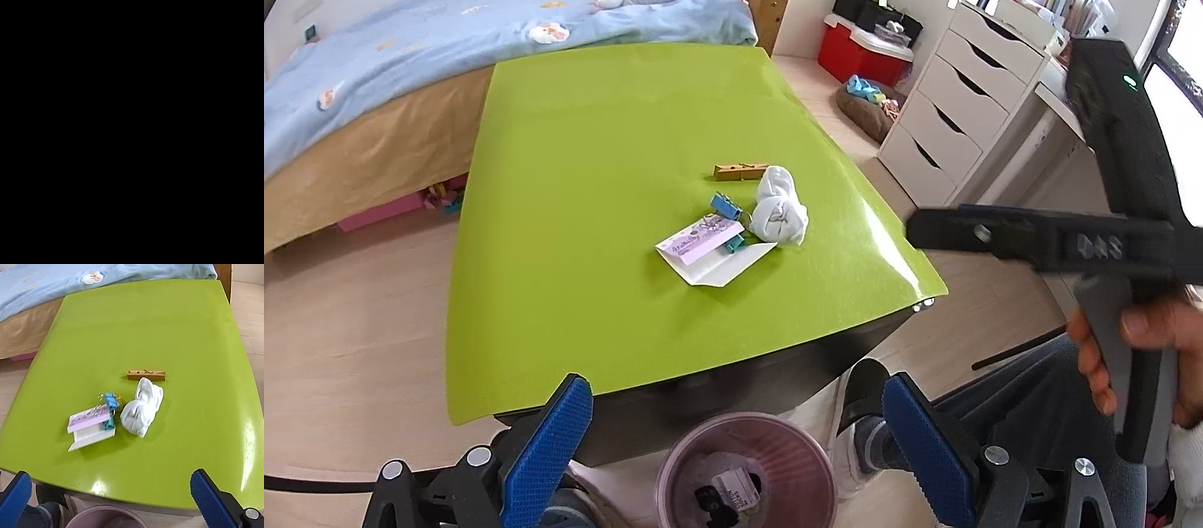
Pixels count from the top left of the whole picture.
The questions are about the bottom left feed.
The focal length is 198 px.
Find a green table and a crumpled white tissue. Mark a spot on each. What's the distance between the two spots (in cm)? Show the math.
Green table: at (142, 331), depth ≈ 36.4 cm
Crumpled white tissue: at (143, 412), depth ≈ 23.6 cm
Difference in the image plane ≈ 16.6 cm
Depth difference = 36.4 − 23.6 = 12.8 cm
Straight-line distance = √(difference in the image plane² + depth difference²) = √(16.6² + 12.8²) = 21.0 cm
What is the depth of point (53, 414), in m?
0.322
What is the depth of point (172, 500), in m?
0.207
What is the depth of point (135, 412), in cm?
24.4
